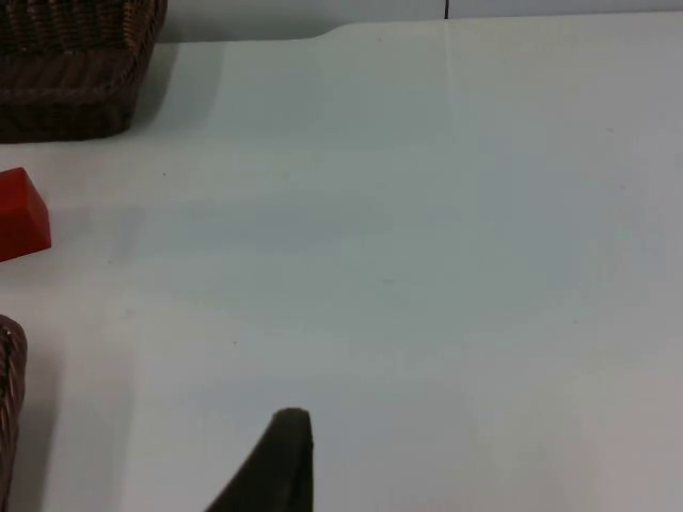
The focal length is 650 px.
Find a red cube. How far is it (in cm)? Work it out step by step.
Location: (21, 217)
Edges: (25, 172), (25, 254)
Size in the image = 254 - 172 = 82 px
Real size ≈ 6.6 cm
Depth = focal length * real size / size in the image = 650 * 6.6 / 82 = 52.3 cm
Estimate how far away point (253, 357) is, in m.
0.457
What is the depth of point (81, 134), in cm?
61.3
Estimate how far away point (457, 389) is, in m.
0.433
